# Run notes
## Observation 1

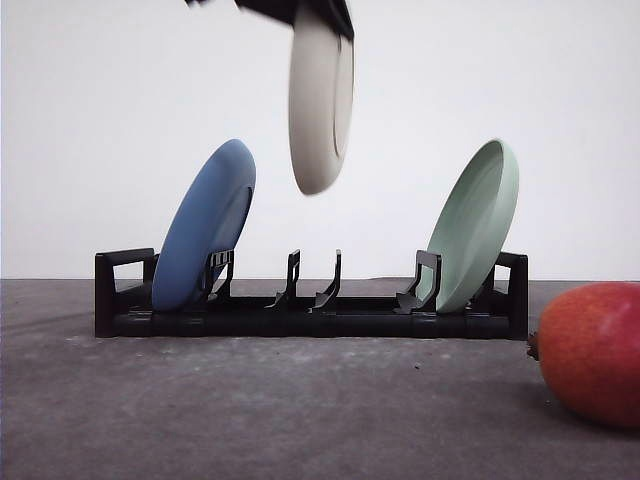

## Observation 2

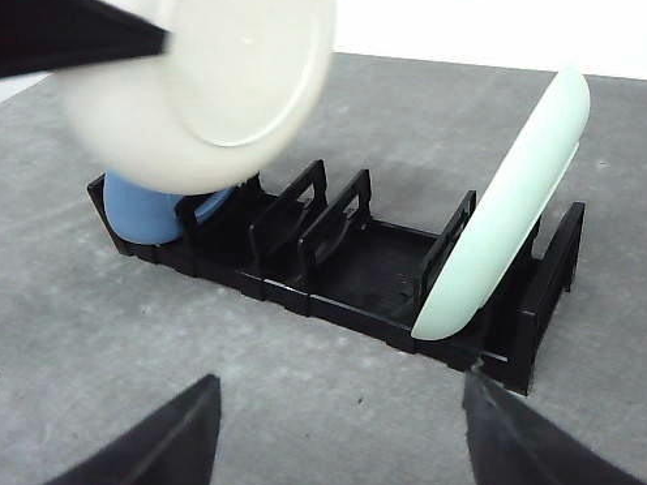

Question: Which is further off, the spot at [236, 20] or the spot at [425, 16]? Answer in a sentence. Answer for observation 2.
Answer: The spot at [425, 16] lies farther out.

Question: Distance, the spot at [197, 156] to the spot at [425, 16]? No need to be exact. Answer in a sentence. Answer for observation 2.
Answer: It's about 53 centimetres.

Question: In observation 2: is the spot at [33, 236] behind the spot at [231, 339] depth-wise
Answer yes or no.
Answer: Yes.

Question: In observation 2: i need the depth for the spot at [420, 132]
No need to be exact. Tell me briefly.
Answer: 66 centimetres from the camera.

